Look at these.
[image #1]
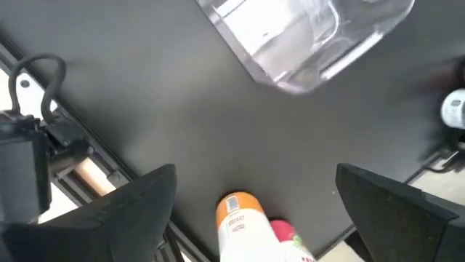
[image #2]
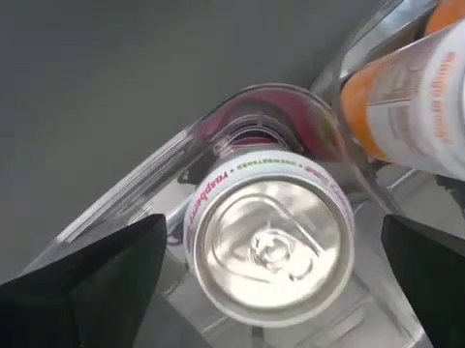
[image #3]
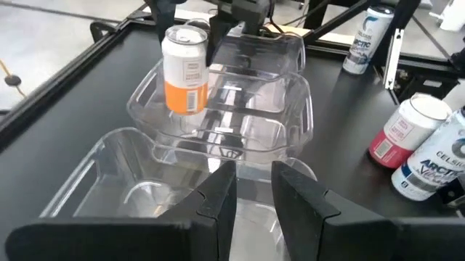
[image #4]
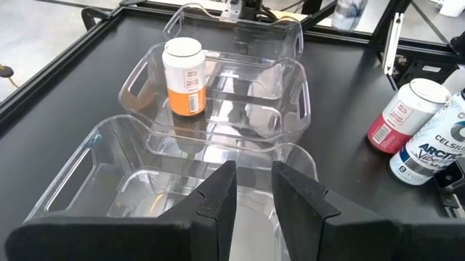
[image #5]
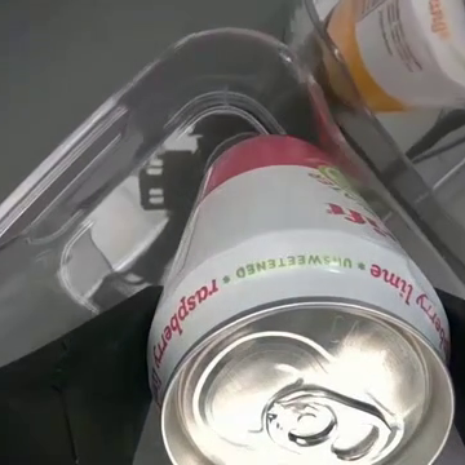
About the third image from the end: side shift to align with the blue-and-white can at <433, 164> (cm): right by 26.3
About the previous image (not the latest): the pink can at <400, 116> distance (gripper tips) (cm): 35.1
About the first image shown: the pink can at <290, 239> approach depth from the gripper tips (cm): 14.7
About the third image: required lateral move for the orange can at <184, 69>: left
